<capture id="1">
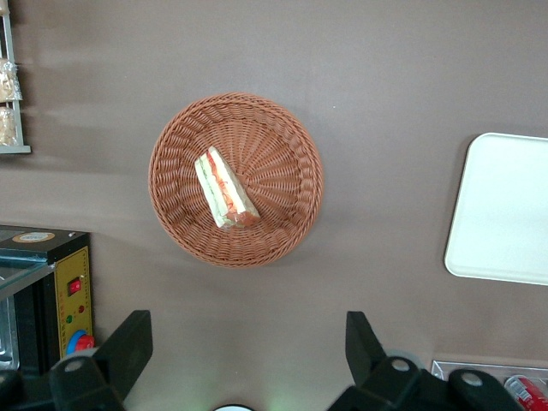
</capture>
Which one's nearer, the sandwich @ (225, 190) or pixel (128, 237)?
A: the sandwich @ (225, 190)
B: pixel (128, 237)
A
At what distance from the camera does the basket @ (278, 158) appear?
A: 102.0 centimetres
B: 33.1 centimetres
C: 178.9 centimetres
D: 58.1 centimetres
D
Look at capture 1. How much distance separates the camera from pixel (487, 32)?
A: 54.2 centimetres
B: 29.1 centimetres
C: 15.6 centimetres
A
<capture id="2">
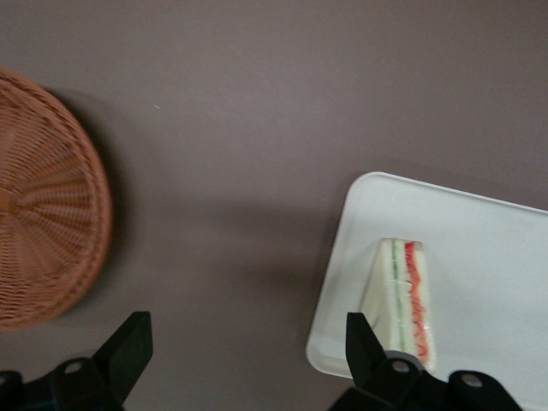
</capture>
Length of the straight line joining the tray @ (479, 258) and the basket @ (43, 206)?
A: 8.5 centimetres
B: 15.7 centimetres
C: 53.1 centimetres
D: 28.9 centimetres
C
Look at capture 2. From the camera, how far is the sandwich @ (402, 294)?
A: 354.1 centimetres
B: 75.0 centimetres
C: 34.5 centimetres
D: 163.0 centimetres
C
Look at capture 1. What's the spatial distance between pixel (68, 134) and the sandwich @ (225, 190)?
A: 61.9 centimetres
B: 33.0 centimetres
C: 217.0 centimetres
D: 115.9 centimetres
B
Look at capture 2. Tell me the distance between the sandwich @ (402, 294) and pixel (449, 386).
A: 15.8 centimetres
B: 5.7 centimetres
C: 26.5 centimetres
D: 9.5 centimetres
C
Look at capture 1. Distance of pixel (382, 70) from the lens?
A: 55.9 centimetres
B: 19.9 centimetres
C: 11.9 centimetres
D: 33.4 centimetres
A
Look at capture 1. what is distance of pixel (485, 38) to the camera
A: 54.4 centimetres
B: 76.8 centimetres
A
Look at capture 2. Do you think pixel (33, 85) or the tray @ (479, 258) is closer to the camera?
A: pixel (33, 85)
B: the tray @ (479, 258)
A
